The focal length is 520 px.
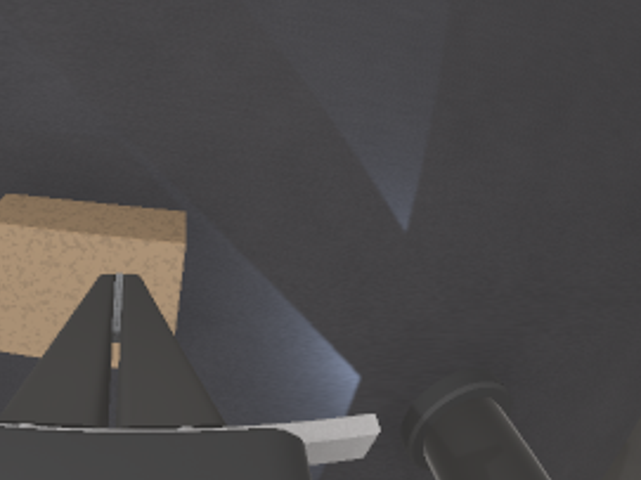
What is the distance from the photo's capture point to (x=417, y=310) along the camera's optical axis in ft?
1.15

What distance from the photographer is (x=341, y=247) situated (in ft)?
1.04

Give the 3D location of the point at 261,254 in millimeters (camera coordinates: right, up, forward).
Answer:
(-34, -8, 306)

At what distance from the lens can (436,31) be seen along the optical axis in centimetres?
28.3

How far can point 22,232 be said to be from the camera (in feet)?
0.72

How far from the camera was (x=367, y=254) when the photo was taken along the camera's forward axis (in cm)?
32.4

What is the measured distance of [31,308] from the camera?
0.773 feet

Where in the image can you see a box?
(65,258)

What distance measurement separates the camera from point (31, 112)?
0.24 metres

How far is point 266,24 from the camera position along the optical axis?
25.7cm
